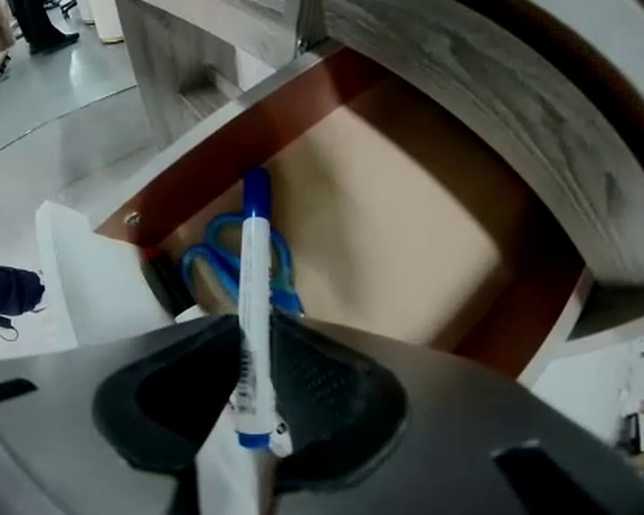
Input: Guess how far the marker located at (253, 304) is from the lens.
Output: Depth: 10.9 cm.
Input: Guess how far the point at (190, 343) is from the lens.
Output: Depth: 7.5 cm.
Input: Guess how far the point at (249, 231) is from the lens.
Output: Depth: 11.3 cm.
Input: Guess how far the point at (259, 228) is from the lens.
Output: Depth: 11.5 cm.
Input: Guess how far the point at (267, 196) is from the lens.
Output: Depth: 11.6 cm.
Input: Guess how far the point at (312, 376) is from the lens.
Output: Depth: 8.8 cm.
